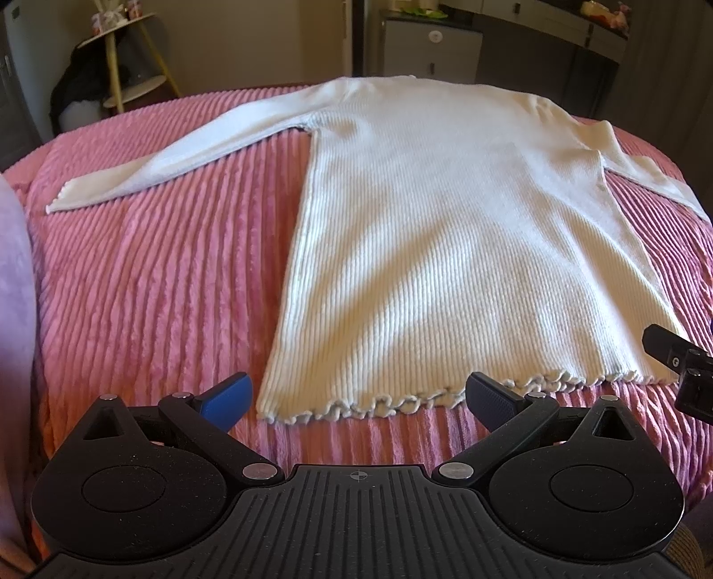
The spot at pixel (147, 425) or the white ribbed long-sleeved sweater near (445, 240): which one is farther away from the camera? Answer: white ribbed long-sleeved sweater near (445, 240)
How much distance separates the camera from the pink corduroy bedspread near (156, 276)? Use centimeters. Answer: 24.0
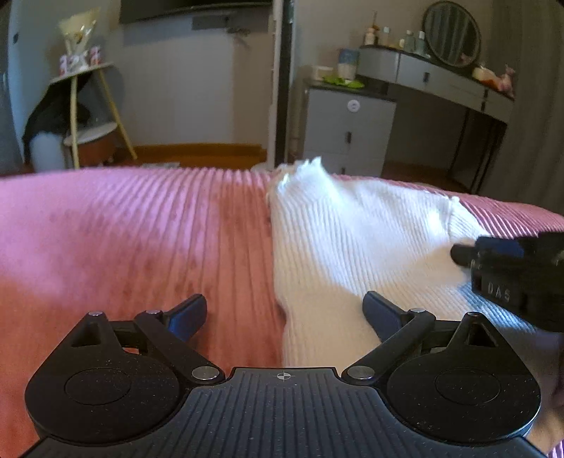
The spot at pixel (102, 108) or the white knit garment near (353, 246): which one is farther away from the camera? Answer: spot at pixel (102, 108)
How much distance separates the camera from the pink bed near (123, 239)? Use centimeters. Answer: 20.1
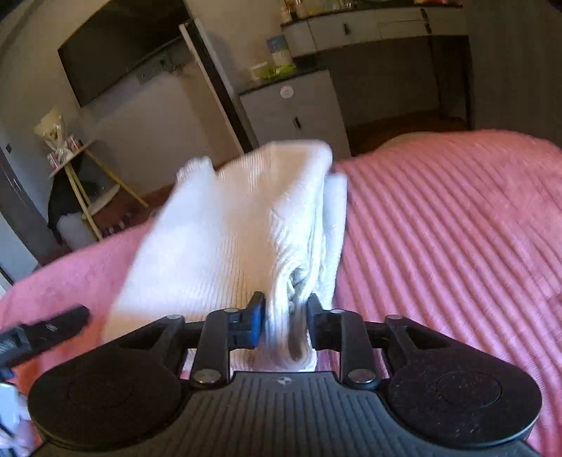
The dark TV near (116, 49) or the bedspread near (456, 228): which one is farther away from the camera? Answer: dark TV
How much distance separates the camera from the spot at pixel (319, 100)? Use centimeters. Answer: 99.5
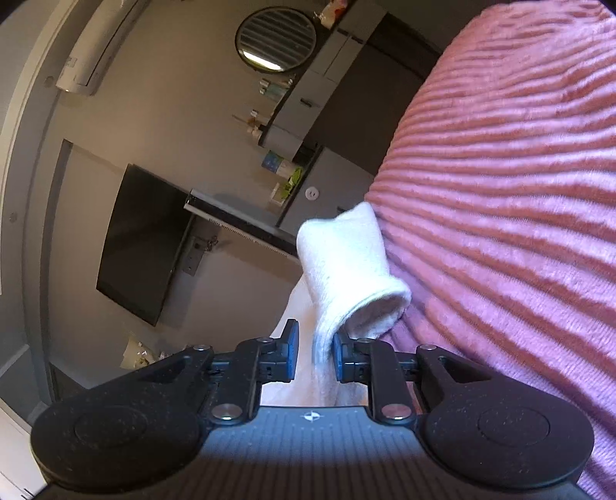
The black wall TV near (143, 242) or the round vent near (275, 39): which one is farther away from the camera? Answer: black wall TV
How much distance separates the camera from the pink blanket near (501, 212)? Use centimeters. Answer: 10.3
